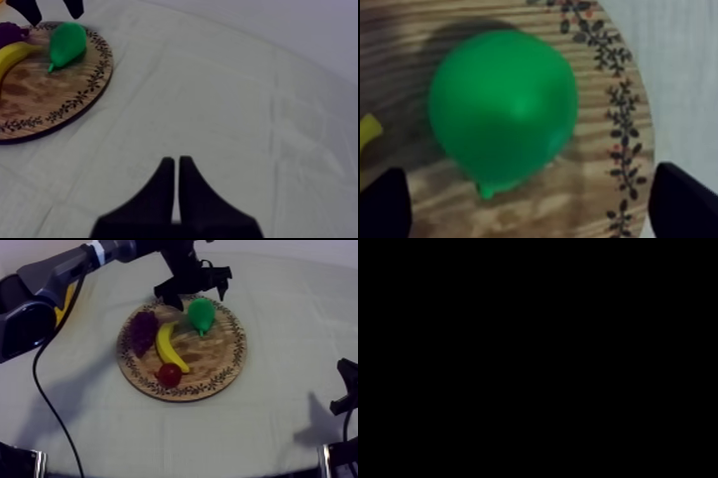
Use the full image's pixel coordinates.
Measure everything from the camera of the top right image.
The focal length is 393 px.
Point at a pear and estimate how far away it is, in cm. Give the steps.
Location: (503, 109)
Opposite edges: (446, 151), (563, 56)
Span in pixels = √((563 - 446)² + (151 - 56)²) = 151 px
Actual span ≈ 7.1 cm
Depth = focal length · actual span / span in pixels = 393 · 7.1 / 151 = 18.5 cm
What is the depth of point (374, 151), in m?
0.204
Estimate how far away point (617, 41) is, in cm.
22.3
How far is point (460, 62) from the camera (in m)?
0.172
